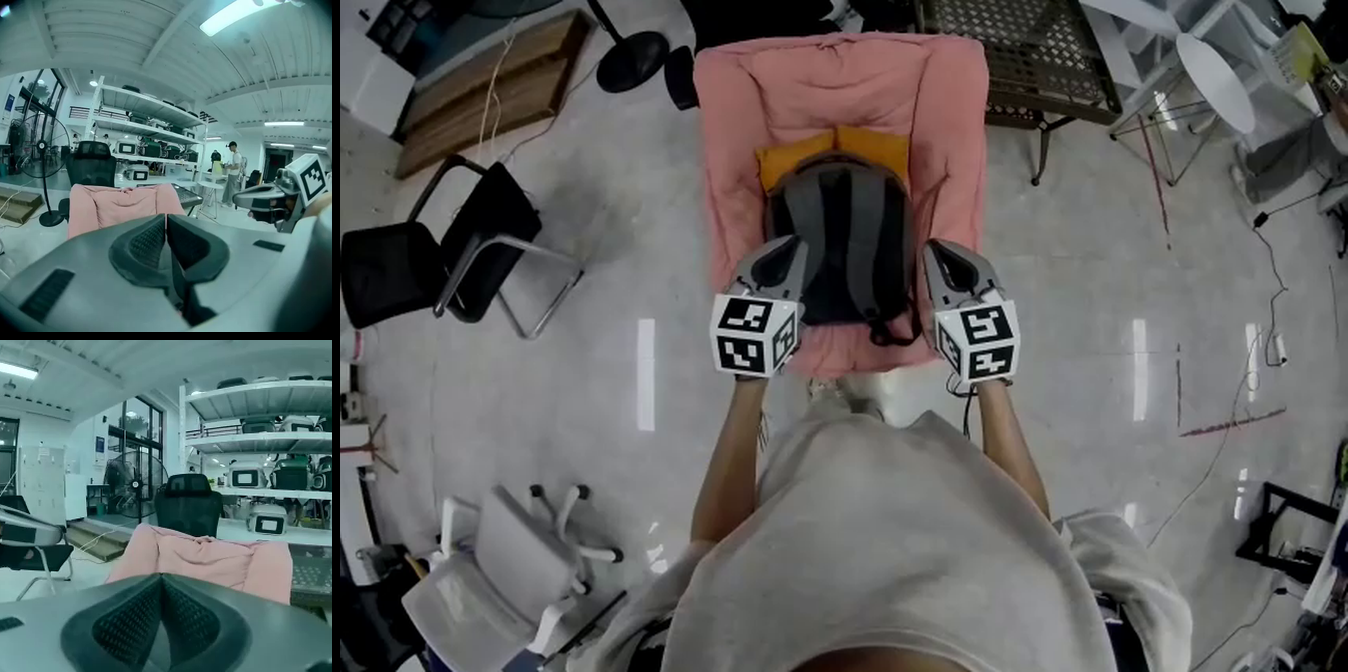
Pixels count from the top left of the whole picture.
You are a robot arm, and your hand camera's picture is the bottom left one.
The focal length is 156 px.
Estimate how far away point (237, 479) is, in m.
1.333
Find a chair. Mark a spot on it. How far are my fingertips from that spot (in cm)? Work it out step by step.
Where the fingertips would meet: pixel (151, 571), depth: about 10.7 cm
Chair: pixel (187, 510), depth: about 120.2 cm
Ahead = object depth - fingertip depth = 120.2 - 10.7 = 109.5 cm
Right of the fingertips: about 20.8 cm
Down from the fingertips: about 4.8 cm
Total distance = sqrt(ahead^2 + right^2 + down^2) = sqrt(109.5^2 + 20.8^2 + 4.8^2) = 111.6 cm
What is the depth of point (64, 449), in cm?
310.6
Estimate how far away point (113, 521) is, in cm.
332.5
